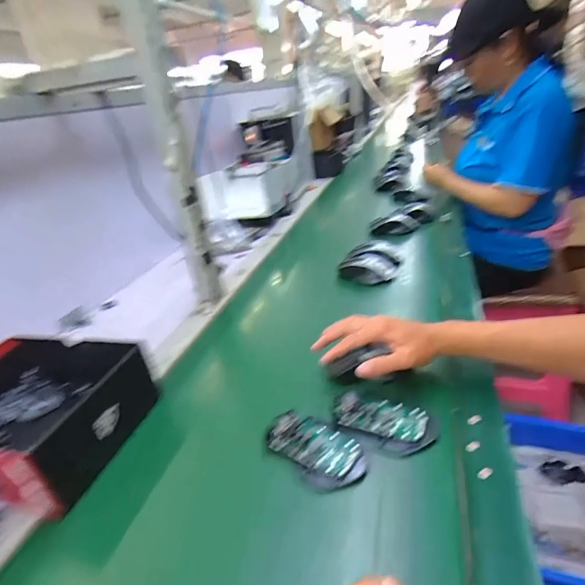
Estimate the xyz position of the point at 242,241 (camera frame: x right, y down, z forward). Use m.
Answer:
(-0.131, -0.134, 1.020)

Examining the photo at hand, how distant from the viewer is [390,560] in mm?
339

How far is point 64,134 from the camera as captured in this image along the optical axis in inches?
29.32

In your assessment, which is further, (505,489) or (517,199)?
(517,199)

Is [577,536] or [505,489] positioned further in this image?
[577,536]

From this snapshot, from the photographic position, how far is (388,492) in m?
0.380

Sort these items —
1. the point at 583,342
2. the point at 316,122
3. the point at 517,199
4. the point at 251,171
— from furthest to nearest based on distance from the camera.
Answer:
1. the point at 316,122
2. the point at 251,171
3. the point at 517,199
4. the point at 583,342

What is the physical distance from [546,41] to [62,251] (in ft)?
4.111

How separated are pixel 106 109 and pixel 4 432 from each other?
0.582 metres

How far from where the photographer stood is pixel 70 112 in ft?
2.396

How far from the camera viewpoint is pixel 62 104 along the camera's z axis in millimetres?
749

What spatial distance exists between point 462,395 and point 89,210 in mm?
778

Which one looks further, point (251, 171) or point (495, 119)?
point (251, 171)

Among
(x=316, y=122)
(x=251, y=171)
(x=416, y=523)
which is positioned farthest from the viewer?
(x=316, y=122)

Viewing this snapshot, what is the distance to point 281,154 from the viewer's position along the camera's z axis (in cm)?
129.9

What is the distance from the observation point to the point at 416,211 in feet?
3.403

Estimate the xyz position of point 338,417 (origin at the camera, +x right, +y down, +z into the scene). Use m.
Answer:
(0.054, 0.145, 0.458)

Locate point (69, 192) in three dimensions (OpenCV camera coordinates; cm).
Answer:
(-45.0, -20.2, 79.1)

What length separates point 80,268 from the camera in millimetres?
828

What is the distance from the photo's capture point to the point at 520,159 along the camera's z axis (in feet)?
3.320

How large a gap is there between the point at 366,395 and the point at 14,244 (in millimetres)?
715

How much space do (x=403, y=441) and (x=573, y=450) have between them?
32.30 inches

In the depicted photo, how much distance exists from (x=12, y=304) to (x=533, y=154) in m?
1.250
